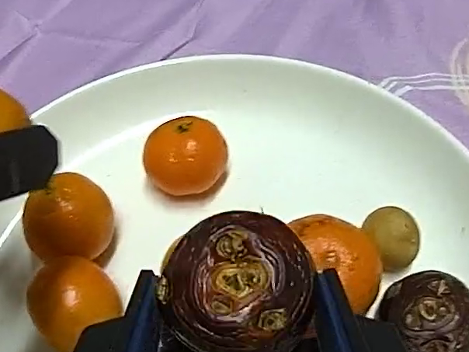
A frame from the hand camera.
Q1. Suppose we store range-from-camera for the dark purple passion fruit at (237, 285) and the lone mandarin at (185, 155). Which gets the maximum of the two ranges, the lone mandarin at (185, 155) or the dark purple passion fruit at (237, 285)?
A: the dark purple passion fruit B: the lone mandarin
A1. B

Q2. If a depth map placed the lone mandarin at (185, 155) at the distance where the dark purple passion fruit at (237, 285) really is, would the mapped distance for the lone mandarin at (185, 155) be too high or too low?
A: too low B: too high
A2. A

